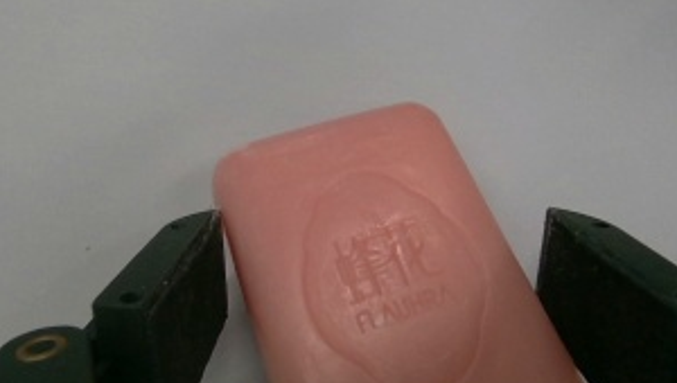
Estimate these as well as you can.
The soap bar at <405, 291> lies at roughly 8.7 cm from the camera.
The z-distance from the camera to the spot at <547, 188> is 13.1 cm.
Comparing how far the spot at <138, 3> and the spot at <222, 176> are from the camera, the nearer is the spot at <222, 176>.
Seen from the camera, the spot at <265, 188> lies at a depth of 9.7 cm.
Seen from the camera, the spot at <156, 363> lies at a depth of 6.5 cm.
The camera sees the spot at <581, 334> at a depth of 8.2 cm.
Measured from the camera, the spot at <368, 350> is 8.2 cm away.
